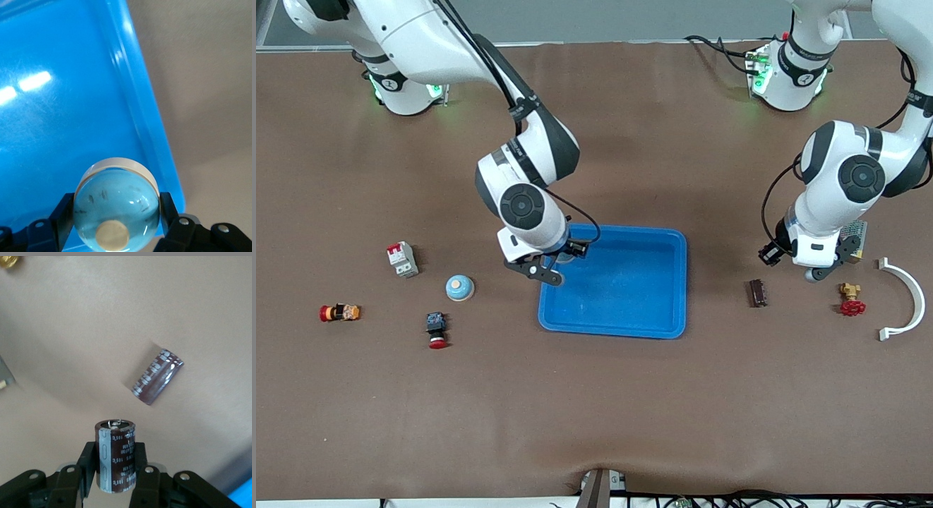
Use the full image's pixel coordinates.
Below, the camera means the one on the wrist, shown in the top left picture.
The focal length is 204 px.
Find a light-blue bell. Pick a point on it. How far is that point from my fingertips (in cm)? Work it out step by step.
Where the fingertips would meet: at (117, 200), depth ≈ 16.4 cm
Light-blue bell: at (117, 209), depth ≈ 12.0 cm
Forward = object depth - fingertip depth = 12.0 - 16.4 = -4.4 cm
Right of the fingertips ≈ 0.3 cm
Down from the fingertips ≈ -1.1 cm
Straight-line distance = √(forward² + right² + down²) = √((-4.4)² + 0.3² + (-1.1)²) = 4.5 cm
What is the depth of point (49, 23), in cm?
17.5
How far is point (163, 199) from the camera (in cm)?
14.1
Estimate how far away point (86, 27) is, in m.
0.175
